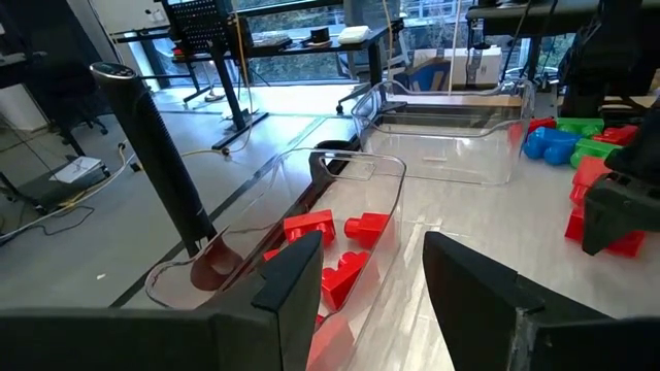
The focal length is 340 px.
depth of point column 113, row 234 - 206 cm
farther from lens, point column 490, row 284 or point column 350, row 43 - Point column 350, row 43
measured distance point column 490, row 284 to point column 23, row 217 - 324 cm
